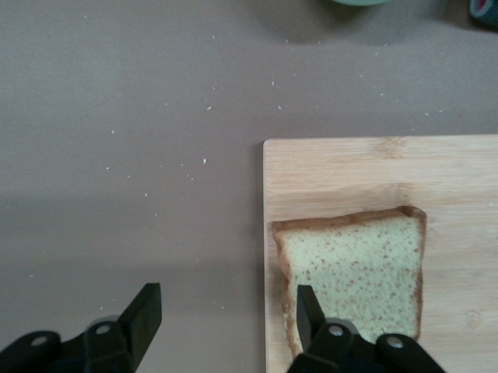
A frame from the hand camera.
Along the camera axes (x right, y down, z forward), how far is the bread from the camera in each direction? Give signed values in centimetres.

(8.2, 5.5, 22.7)

